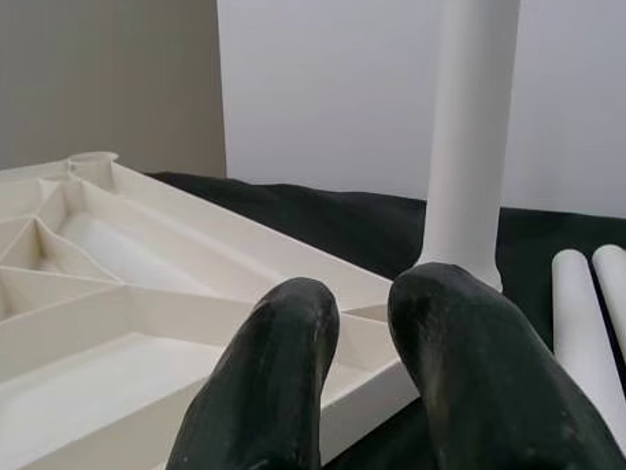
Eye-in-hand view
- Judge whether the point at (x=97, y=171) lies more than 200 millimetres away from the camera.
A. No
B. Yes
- B.
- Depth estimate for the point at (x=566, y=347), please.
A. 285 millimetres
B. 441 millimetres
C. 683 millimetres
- A.
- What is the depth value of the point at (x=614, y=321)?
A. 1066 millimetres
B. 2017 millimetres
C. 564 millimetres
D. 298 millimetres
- D.
